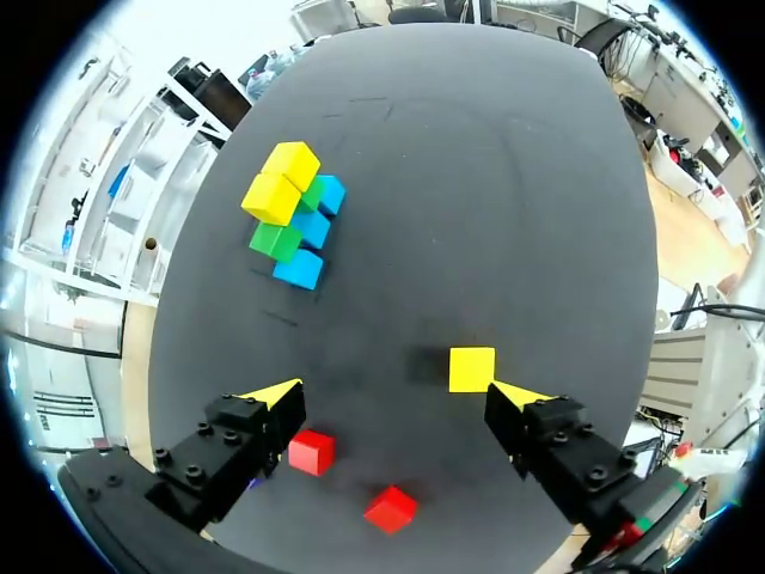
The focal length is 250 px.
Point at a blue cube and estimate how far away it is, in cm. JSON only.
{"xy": [301, 272], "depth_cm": 20.5}
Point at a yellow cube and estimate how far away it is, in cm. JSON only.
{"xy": [293, 160], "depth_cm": 15.5}
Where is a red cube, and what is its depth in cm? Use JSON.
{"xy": [389, 508], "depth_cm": 14.4}
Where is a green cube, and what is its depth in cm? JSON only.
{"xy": [277, 242], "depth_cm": 18.0}
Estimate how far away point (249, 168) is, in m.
0.30
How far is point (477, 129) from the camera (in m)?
0.22
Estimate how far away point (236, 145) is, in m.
0.33
